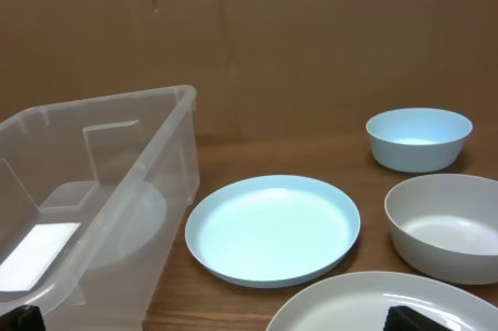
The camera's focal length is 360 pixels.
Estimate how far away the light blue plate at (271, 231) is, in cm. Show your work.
Real size ≈ 18.5 cm
Opposite edges: (185, 231), (358, 231)
Apparent size = 358 - 185 = 173 px
Depth = focal length × real size / apparent size = 360 × 18.5 / 173 = 38.5 cm
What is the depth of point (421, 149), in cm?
41.8
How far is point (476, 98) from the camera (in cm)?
52.3
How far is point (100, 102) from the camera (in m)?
0.502
